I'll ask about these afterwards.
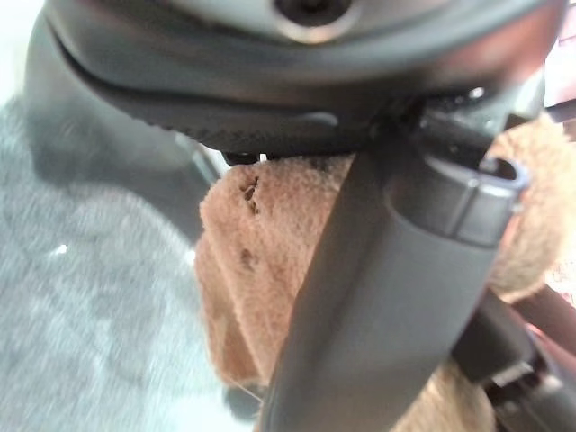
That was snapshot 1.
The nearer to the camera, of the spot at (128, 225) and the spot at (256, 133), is the spot at (256, 133).
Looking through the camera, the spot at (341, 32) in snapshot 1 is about five centimetres away.
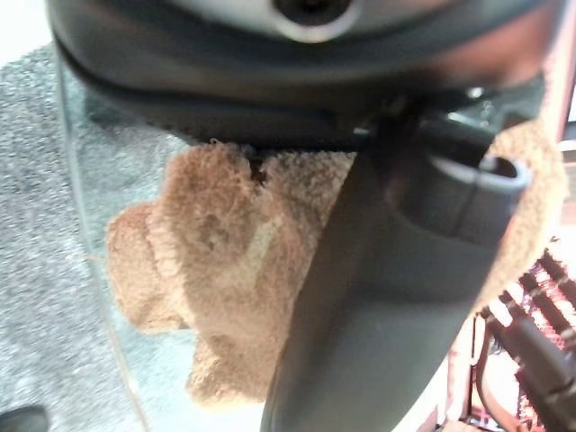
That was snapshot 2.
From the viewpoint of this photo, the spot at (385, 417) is eight centimetres away.
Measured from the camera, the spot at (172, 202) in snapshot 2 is seven centimetres away.
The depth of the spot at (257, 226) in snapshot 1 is nine centimetres.
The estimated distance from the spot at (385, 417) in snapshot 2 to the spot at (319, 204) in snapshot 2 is six centimetres.
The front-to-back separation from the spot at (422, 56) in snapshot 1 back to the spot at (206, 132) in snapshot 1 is two centimetres.
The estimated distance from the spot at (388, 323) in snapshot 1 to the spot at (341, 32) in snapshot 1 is six centimetres.
